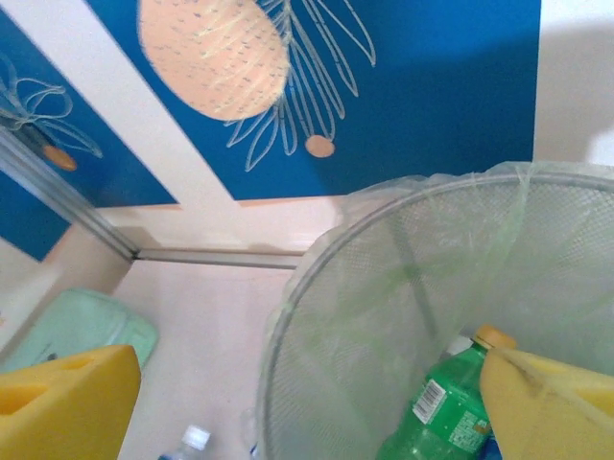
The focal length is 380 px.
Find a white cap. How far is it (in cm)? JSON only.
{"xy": [195, 436], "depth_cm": 47.1}
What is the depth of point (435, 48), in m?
0.325
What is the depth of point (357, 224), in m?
0.265
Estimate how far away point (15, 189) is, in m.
0.688
